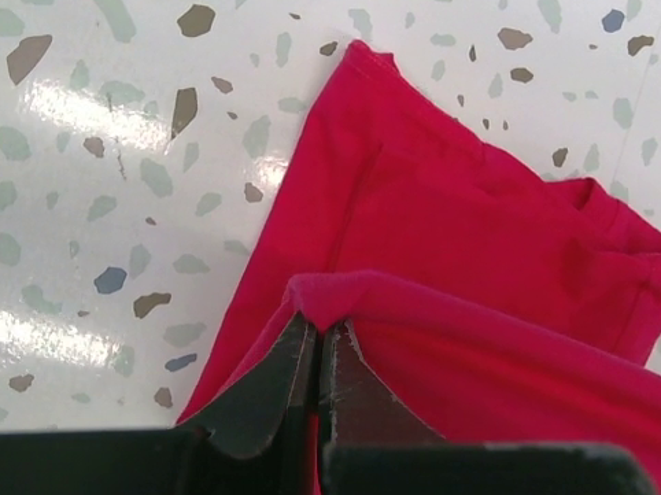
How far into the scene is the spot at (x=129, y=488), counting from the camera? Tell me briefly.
3.2 centimetres or so.

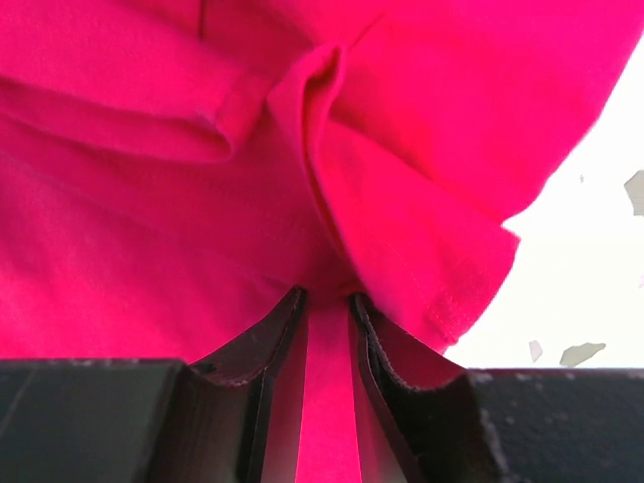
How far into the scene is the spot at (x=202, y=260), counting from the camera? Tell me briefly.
14.2 centimetres or so.

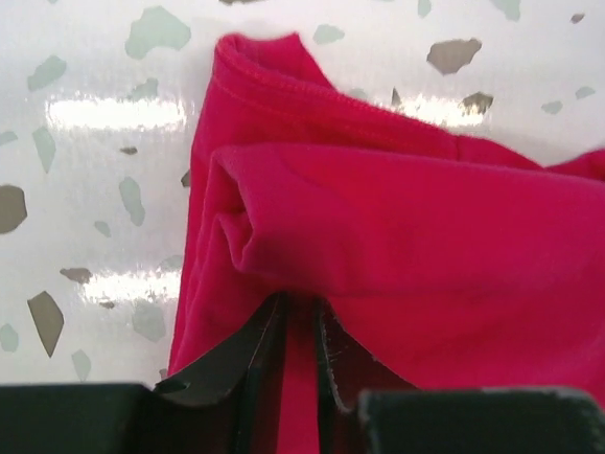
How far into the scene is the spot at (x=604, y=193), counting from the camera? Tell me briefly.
14.1 centimetres or so.

